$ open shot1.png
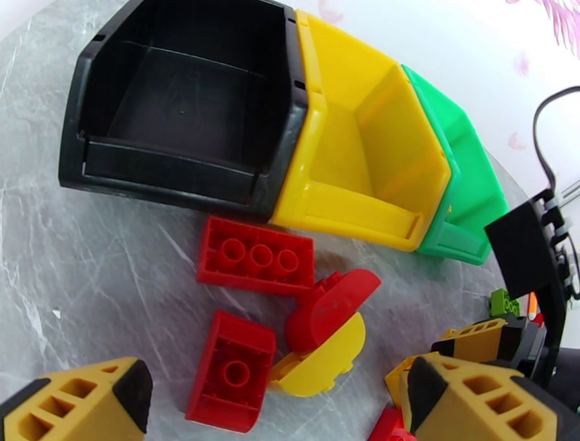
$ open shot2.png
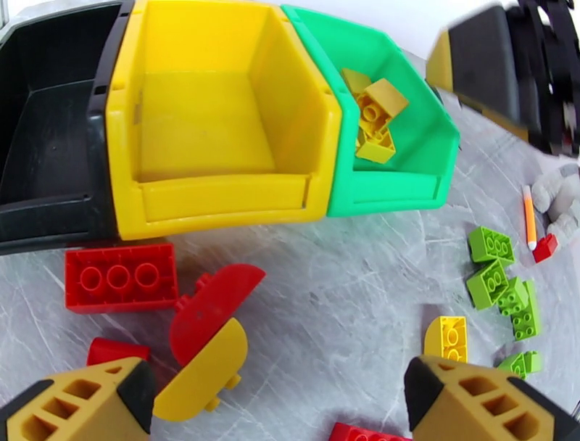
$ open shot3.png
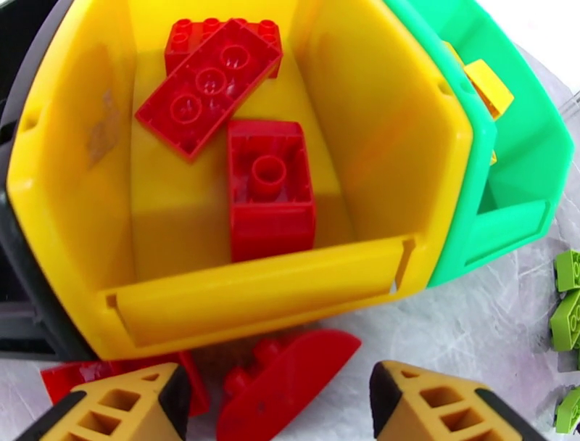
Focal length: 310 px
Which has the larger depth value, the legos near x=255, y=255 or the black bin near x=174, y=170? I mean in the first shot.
The farther one is the legos.
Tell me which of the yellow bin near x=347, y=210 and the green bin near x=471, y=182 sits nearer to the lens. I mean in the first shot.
It's the yellow bin.
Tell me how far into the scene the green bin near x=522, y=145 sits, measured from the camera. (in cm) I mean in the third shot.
Close to 13.8 cm.
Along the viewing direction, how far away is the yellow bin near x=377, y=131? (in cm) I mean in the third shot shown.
The depth is 10.7 cm.
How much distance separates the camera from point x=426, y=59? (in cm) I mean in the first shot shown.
Its depth is about 41.0 cm.
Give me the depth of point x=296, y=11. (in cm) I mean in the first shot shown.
20.3 cm, roughly.
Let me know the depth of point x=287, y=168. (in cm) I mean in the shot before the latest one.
Approximately 20.3 cm.
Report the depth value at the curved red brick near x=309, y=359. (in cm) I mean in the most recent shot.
It's roughly 9.1 cm from the lens.
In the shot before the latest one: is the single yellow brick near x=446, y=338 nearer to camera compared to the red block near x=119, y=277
no
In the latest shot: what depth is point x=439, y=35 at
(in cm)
I'd estimate 17.2 cm.
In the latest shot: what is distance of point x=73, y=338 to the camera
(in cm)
About 6.8 cm from the camera.
